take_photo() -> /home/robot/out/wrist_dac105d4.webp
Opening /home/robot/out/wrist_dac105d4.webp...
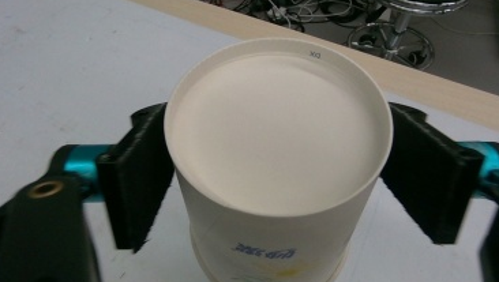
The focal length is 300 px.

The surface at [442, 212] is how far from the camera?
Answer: Its depth is about 80 mm.
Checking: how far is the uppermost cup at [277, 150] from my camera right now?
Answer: That's 88 mm.
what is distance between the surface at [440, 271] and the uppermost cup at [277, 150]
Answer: Close to 207 mm.
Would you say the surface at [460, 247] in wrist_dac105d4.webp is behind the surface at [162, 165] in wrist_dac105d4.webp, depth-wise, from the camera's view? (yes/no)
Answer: Yes
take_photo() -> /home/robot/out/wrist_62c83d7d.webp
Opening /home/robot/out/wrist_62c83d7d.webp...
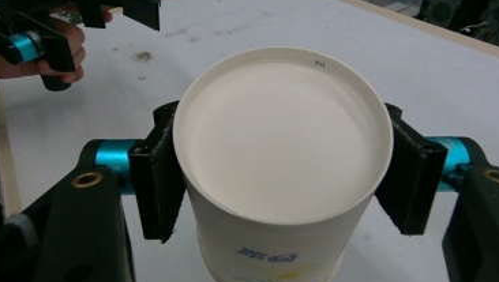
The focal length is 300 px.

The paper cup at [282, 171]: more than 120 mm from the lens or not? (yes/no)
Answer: No
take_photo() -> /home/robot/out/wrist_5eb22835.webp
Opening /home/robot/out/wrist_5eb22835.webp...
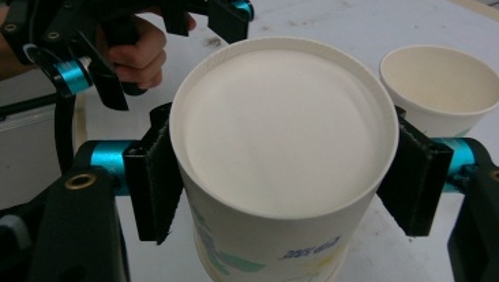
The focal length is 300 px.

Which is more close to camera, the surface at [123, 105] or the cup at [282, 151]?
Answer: Pretty sure it's the cup at [282, 151].
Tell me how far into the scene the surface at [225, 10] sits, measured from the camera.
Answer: I'd estimate 174 mm.
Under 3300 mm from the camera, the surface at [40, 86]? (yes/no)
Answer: Yes
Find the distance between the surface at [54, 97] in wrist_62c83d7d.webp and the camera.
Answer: Roughly 339 mm.
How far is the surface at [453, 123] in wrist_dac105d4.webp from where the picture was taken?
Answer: 291 mm or so.
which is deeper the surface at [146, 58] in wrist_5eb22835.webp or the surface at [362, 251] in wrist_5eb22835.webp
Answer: I think the surface at [146, 58] in wrist_5eb22835.webp.
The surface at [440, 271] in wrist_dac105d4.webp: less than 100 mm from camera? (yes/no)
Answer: No
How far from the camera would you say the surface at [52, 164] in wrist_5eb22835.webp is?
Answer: That's 1076 mm.
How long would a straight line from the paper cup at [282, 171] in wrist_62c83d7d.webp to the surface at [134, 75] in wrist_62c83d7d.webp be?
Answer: approx 334 mm
